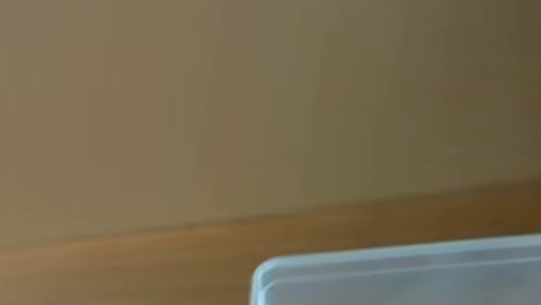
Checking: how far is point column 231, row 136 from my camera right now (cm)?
59.5
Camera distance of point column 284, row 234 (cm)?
62.2
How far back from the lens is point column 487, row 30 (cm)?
56.2
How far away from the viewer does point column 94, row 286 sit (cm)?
57.8
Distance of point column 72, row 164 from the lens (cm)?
59.4
